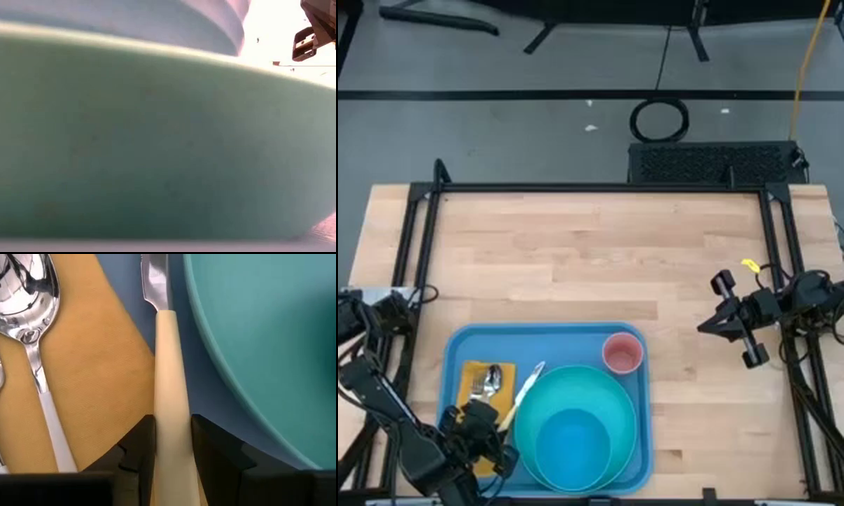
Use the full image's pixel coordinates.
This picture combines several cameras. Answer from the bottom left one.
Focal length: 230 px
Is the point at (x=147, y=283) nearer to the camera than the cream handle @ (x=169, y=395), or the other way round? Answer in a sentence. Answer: When the cream handle @ (x=169, y=395) and the point at (x=147, y=283) are compared by distance to the camera, the closer is the cream handle @ (x=169, y=395).
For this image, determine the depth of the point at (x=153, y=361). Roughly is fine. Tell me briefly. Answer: The point at (x=153, y=361) sits 12 cm from the camera.
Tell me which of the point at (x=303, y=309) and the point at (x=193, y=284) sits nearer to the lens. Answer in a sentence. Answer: The point at (x=303, y=309) and the point at (x=193, y=284) differ in depth, and the closer of them is the point at (x=193, y=284).
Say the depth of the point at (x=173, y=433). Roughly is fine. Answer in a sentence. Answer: The distance between the lens and the point at (x=173, y=433) is 10 cm.
